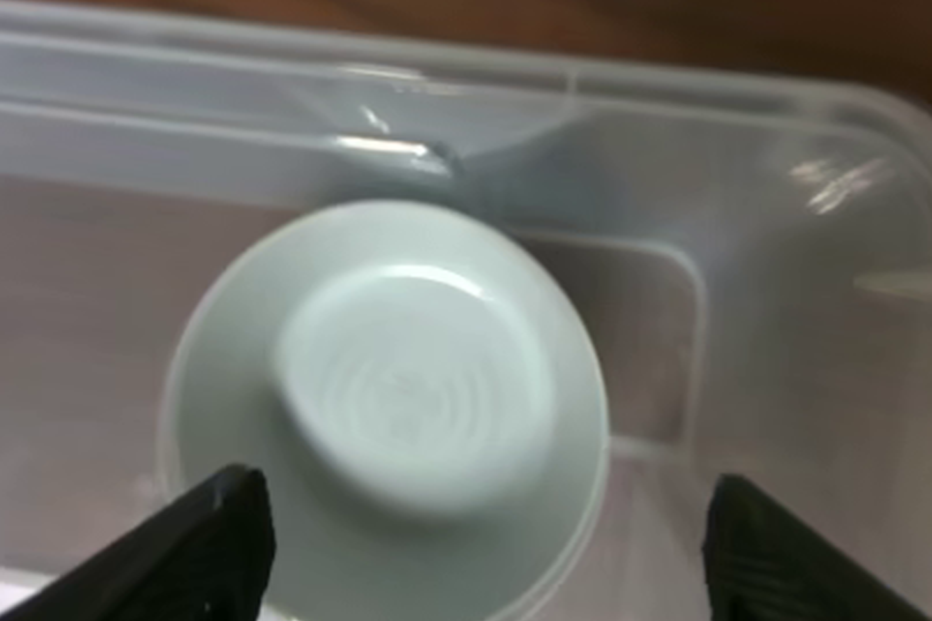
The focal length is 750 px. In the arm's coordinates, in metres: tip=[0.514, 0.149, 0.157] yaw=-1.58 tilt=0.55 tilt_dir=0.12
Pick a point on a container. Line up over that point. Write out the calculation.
Container: at (26, 160)
Going straight down, the gripper lands at: (512, 420)
Gap right in the image ≈ -0.179 m
Gap up in the image ≈ 0.087 m
Image right, in the arm's axes = (cos(yaw), sin(yaw)) = (cos(-1.58), sin(-1.58)) = (-0.009, -1.000)
Image up, in the arm's axes = (-sin(yaw), cos(yaw)) = (1.000, -0.009)
Move = gap right · image right + gap up · image up = -0.179 · (-0.009, -1.000) + 0.087 · (1.000, -0.009) = (0.089, 0.178) m
Target = tip + move = (0.514, 0.149) + (0.089, 0.178) = (0.603, 0.327) m
Length of the move = √(0.089² + 0.178²) = 0.199 m
Lined up to begin with (within 0.02 m)? 0.199 ≥ 0.02, so no
